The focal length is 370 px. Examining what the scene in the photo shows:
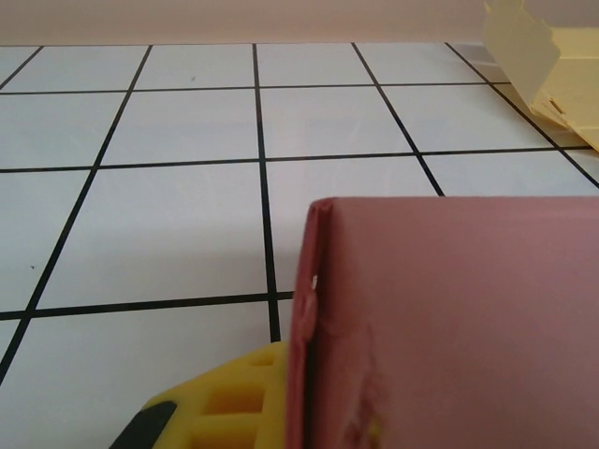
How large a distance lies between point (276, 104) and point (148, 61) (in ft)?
0.460

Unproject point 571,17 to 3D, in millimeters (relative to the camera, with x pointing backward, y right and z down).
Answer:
(-418, 311, -238)

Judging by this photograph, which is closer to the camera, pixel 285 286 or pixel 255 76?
pixel 285 286

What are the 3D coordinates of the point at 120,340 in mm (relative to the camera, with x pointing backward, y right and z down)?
(-143, -69, 44)

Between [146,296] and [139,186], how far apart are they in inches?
3.04

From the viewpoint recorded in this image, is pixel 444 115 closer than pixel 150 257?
No

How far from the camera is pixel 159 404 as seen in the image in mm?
62

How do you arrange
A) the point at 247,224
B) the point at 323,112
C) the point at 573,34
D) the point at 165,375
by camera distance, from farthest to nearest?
the point at 573,34 > the point at 323,112 > the point at 247,224 > the point at 165,375

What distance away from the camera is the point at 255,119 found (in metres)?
0.264

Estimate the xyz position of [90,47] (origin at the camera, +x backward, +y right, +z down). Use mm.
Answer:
(-351, -199, -172)

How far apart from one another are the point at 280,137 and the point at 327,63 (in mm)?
133

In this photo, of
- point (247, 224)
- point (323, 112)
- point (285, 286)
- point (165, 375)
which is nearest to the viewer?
point (165, 375)

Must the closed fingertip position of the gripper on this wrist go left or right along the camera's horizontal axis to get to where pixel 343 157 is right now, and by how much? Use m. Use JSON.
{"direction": "right", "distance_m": 0.028}

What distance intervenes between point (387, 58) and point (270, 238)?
254mm

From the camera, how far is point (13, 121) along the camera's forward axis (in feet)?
0.832

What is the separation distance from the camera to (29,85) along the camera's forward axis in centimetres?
29.1

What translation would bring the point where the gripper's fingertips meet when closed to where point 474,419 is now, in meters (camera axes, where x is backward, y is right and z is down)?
(0.039, 0.025, -0.005)

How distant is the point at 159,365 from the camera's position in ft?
0.448

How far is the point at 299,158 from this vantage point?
9.10 inches

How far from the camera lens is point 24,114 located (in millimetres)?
260

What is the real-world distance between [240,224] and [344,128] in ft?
0.374

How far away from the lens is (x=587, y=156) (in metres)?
0.241

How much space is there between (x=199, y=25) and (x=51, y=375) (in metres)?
0.363

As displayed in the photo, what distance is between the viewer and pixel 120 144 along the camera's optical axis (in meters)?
0.237

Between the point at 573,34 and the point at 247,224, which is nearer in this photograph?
the point at 247,224

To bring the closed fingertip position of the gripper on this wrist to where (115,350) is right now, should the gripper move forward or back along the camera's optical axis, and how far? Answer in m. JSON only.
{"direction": "forward", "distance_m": 0.046}

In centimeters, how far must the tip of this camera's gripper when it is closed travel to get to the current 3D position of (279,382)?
2.5
